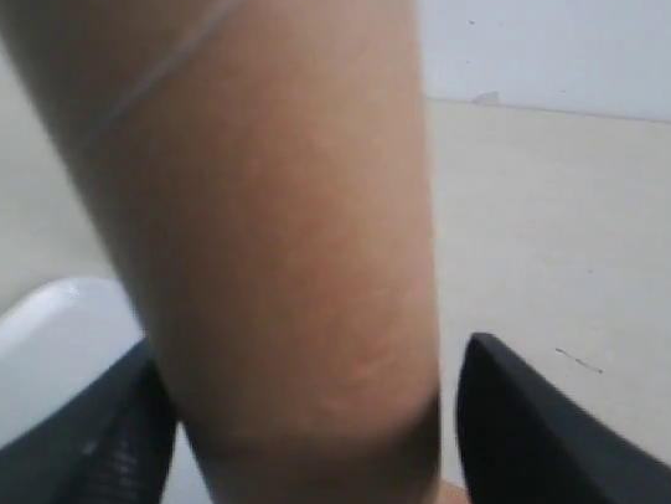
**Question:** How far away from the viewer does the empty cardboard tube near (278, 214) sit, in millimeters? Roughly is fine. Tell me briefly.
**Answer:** Roughly 71 mm.

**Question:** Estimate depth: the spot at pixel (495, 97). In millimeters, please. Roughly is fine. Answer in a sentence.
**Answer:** It's about 505 mm away.

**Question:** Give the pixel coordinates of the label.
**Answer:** There isn't a label in this view.

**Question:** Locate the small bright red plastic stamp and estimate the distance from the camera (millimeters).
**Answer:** This photo doesn't show any small bright red plastic stamp.

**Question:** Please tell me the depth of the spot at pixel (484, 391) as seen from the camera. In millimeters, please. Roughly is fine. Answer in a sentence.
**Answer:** It's roughly 105 mm from the lens.

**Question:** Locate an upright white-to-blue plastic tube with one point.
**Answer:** I can't see the upright white-to-blue plastic tube here.

